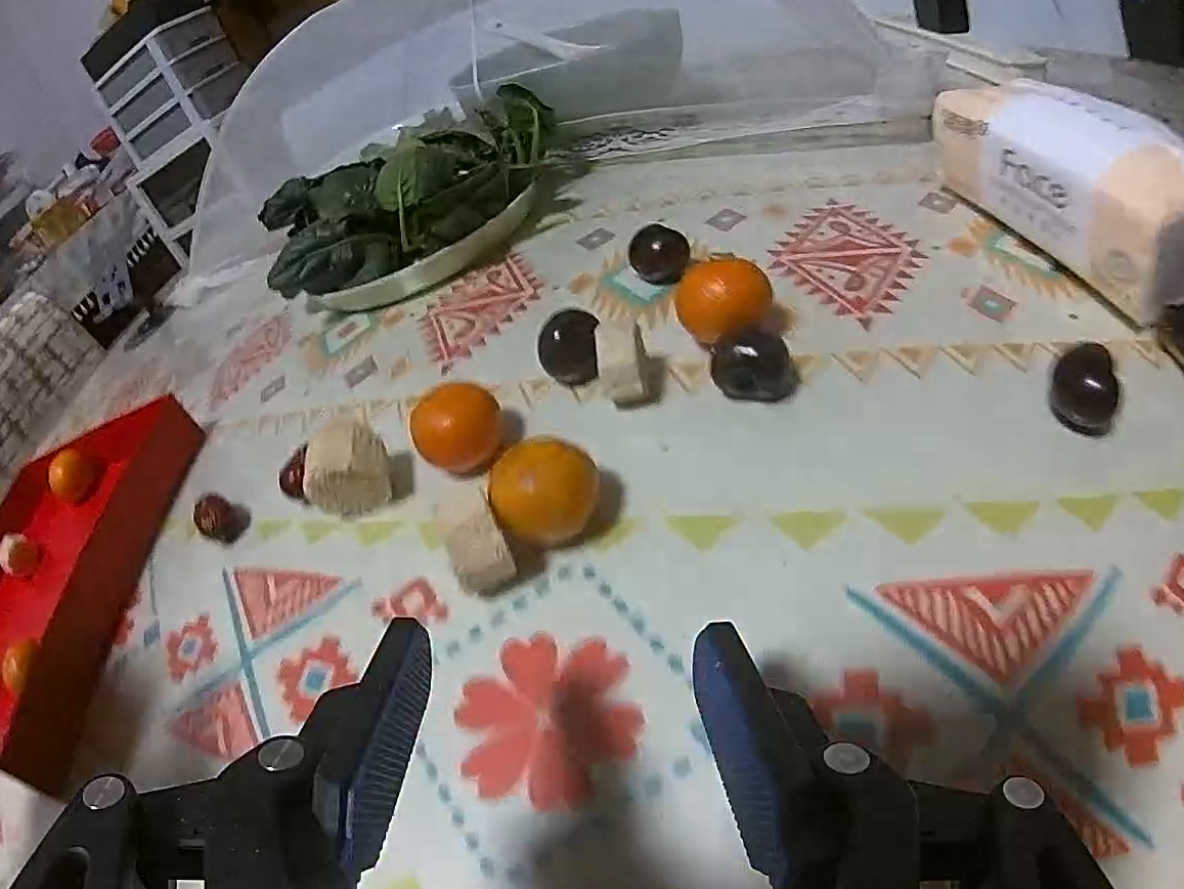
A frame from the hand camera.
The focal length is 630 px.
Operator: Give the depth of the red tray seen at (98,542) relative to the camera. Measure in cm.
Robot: Close to 25.6 cm.
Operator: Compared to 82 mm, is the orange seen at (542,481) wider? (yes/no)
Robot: No
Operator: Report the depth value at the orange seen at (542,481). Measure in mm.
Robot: Close to 183 mm.
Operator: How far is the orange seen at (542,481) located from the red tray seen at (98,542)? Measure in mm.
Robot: It's about 243 mm.
